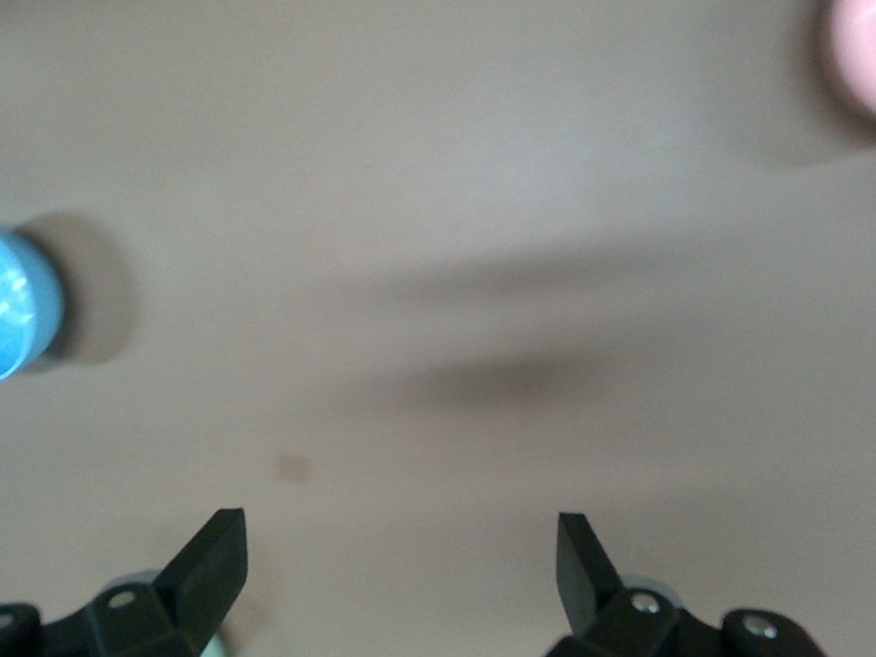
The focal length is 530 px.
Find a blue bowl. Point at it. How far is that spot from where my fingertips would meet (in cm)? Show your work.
Where the fingertips would meet: pixel (406, 523), depth ≈ 16.4 cm
Blue bowl: pixel (32, 293), depth ≈ 41.7 cm
Forward = object depth − fingertip depth = 41.7 − 16.4 = 25.3 cm
Right of the fingertips ≈ -31.4 cm
Down from the fingertips ≈ -8.9 cm
Distance = √(forward² + right² + down²) = √(25.3² + (-31.4)² + (-8.9)²) = 41.3 cm
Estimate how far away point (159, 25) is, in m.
0.401
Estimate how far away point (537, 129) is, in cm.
37.4
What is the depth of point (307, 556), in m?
0.480
